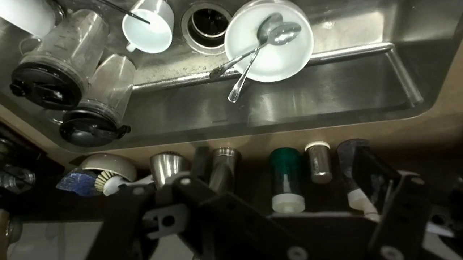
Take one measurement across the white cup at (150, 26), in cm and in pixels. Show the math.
Actual size ≈ 8.6 cm
Edge pixels: (122, 26), (173, 26)
Size in the image = 173 - 122 = 51 px
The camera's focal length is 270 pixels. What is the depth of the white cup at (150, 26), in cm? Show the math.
Distance = focal length × actual size / size in the image = 270 × 8.6 / 51 = 45.5 cm
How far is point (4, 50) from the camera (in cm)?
45.4
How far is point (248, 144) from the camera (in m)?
0.533
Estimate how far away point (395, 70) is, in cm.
49.2
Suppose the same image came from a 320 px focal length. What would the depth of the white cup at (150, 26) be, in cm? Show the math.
Distance = focal length × actual size / size in the image = 320 × 8.6 / 51 = 54.0 cm
